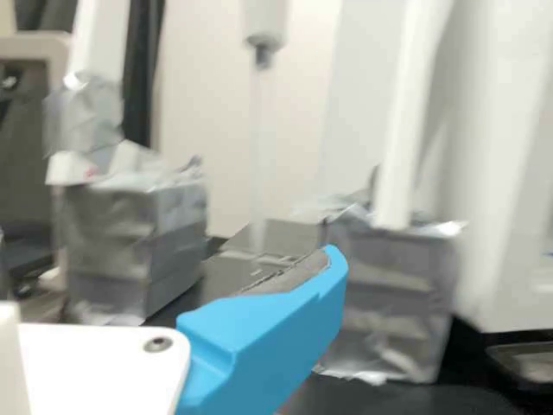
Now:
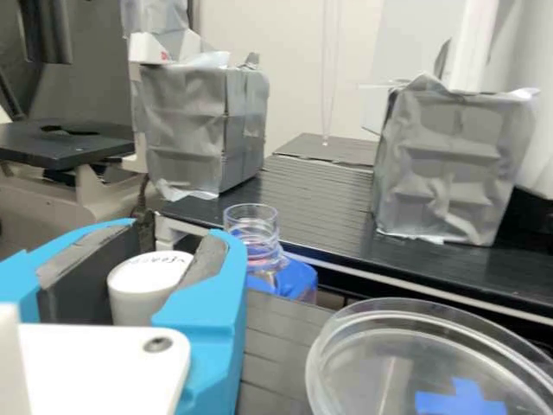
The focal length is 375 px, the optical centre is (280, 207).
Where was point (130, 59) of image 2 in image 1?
[50, 182]
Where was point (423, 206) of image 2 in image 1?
[361, 340]
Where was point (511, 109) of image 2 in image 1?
[437, 245]
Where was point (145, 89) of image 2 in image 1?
[67, 208]
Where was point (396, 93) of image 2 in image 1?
[327, 223]
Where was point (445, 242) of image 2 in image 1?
[386, 380]
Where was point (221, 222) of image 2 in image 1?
hidden
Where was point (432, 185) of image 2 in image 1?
[368, 319]
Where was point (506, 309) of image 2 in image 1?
out of view
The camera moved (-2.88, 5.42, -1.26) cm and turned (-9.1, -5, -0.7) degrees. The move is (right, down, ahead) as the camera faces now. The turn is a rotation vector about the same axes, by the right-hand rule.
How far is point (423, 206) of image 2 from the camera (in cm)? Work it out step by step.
In image 1: (361, 340)
Lens distortion: small
Without the rotation = (361, 340) rotated by (9.1, 5, 0.7) degrees = (391, 279)
Disparity in y = 279 - 206 = 73 px
Pixels from centre = 279 - 207 = 72 px
Depth = (focal length * move down - pixels from centre * move ahead) / disparity = (375 * 5.42 - 72 * (-1.26)) / 73 = (2032.5 - (-90.72)) / 73 = 2123.22 / 73 = 29.1 cm
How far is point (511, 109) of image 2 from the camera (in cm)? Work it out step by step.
In image 1: (437, 245)
Lens distortion: small
Without the rotation = (437, 245) rotated by (9.1, 5, 0.7) degrees = (476, 188)
Disparity in y = 188 - 109 = 79 px
Pixels from centre = 188 - 207 = -19 px
Depth = (focal length * move down - pixels from centre * move ahead) / disparity = (375 * 5.42 - (-19) * (-1.26)) / 79 = (2032.5 - 23.94) / 79 = 2008.56 / 79 = 25.4 cm
